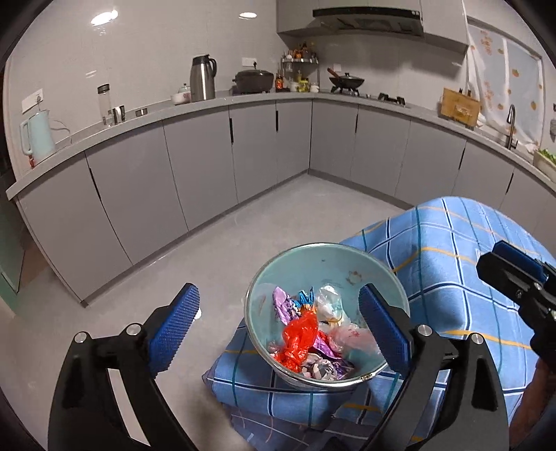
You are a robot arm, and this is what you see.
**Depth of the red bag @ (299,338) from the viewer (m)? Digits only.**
0.274

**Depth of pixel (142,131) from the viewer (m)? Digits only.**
0.739

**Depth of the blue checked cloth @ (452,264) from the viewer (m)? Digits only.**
0.266

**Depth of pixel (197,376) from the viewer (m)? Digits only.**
0.637

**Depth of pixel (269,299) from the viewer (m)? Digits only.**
0.338

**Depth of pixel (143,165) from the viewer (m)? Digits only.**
0.820

